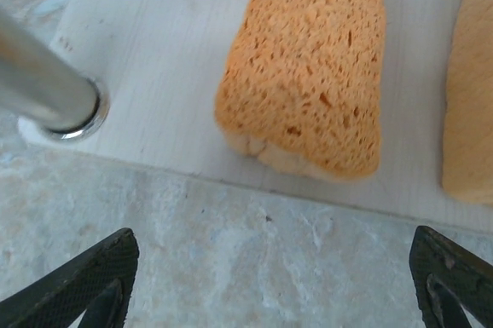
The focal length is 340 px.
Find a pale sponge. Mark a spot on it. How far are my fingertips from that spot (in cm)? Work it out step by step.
Where the fingertips would meet: at (274, 245), depth ≈ 9.5 cm
Pale sponge: at (297, 100), depth ≈ 10.9 cm
Forward = object depth - fingertip depth = 10.9 - 9.5 = 1.4 cm
Right of the fingertips ≈ 0.8 cm
Down from the fingertips ≈ -4.3 cm
Straight-line distance = sqrt(forward^2 + right^2 + down^2) = sqrt(1.4^2 + 0.8^2 + (-4.3)^2) = 4.6 cm
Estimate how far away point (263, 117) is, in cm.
10.5
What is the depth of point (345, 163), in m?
0.102
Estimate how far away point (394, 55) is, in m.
0.146
